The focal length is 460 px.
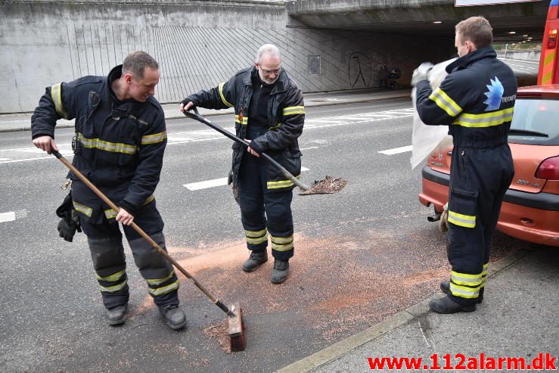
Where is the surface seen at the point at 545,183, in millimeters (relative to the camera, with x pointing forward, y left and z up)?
(3510, -2048, 23)

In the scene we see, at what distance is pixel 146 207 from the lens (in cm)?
315

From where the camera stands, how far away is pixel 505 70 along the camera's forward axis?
113 inches

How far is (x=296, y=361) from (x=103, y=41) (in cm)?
1747

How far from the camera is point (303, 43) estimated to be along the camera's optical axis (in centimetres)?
2220

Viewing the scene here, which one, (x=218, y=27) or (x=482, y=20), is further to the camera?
(x=218, y=27)

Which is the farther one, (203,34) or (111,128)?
(203,34)

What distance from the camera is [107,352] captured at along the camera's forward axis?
2.94 metres

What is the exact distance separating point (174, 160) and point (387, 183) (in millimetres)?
3889

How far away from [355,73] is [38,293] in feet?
75.2

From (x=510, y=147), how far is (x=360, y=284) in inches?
66.8

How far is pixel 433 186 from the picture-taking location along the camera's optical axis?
4.43m

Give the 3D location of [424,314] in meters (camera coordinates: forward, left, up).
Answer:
(3.10, -0.99, -0.87)

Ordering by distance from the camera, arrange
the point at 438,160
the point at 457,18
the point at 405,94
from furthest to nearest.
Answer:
the point at 405,94, the point at 457,18, the point at 438,160

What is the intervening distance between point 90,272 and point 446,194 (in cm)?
331

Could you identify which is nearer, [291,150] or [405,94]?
[291,150]

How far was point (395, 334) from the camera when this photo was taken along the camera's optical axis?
285cm

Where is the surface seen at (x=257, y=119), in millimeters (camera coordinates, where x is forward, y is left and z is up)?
(3715, 179, 542)

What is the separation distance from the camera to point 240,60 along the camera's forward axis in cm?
2069

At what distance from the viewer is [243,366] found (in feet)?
9.02

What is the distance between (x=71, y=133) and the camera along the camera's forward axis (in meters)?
12.1

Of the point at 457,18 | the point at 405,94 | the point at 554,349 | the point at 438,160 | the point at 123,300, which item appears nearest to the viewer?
the point at 554,349

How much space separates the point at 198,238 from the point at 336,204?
1872 mm
